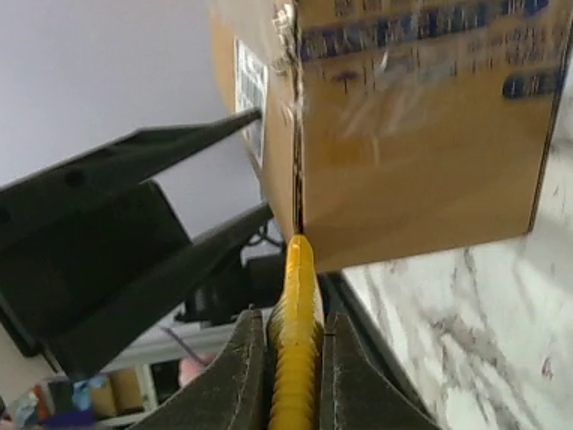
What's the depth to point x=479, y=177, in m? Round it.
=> 0.20 m
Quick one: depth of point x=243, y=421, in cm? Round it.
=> 8 cm
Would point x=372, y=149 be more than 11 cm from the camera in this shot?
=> yep
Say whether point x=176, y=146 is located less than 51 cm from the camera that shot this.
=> yep
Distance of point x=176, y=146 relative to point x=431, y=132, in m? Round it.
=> 0.12 m
